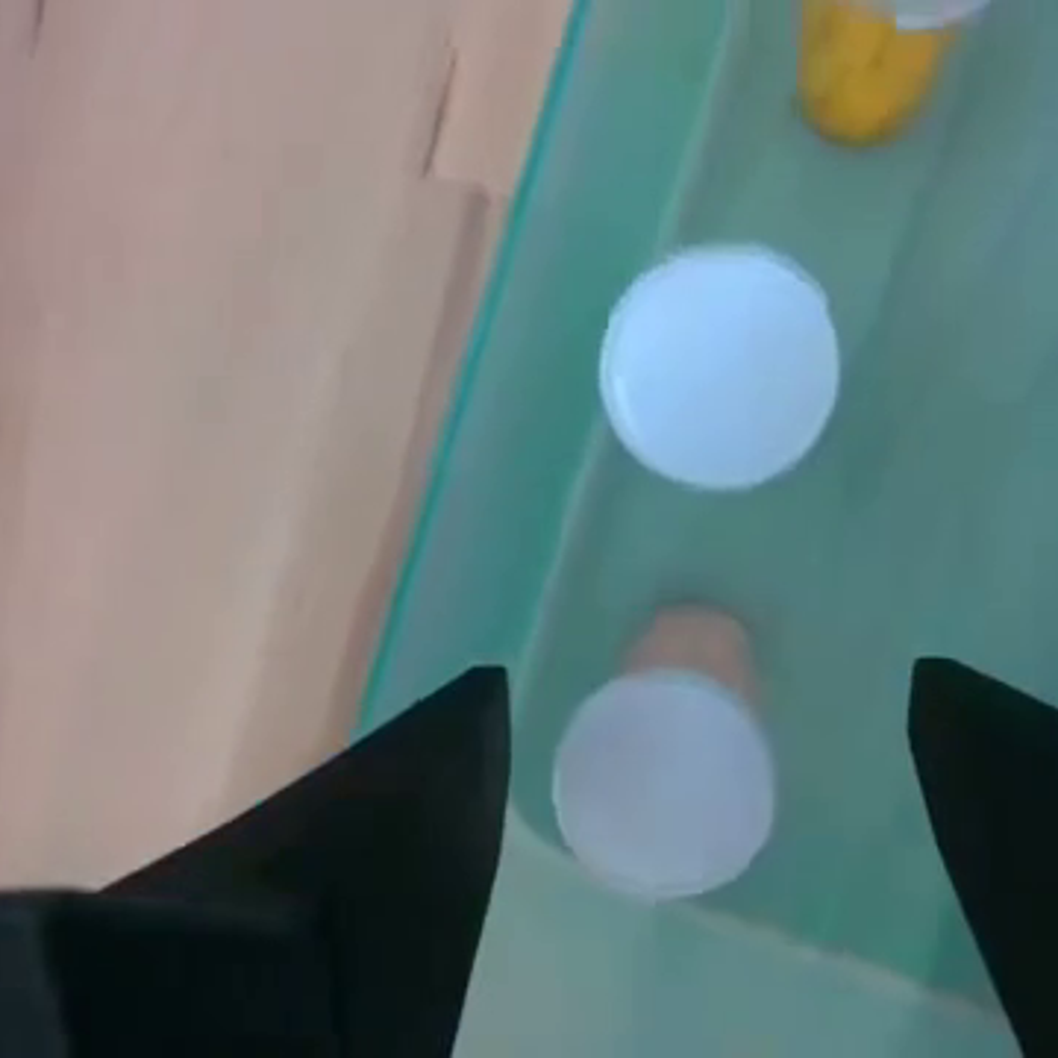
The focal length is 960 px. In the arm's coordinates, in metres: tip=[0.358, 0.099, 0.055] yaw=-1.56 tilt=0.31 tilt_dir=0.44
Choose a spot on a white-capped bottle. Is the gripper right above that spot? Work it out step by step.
White-capped bottle: at (668, 780)
Going straight down, the gripper lands at: (705, 705)
Error right in the image ≈ -0.004 m
Error up in the image ≈ -0.009 m
Image right, in the arm's axes = (cos(yaw), sin(yaw)) = (cos(-1.56), sin(-1.56)) = (0.011, -1.000)
Image up, in the arm's axes = (-sin(yaw), cos(yaw)) = (1.000, 0.011)
Move = error right × image right + error up × image up = -0.004 × (0.011, -1.000) + (-0.009) × (1.000, 0.011) = (-0.009, 0.004) m
Goal = tip + move = (0.358, 0.099) + (-0.009, 0.004) = (0.349, 0.103) m
Length of the move = √((-0.009)² + 0.004²) = 0.010 m
Lined up (within 0.02 m)? 0.010 < 0.02, so yes
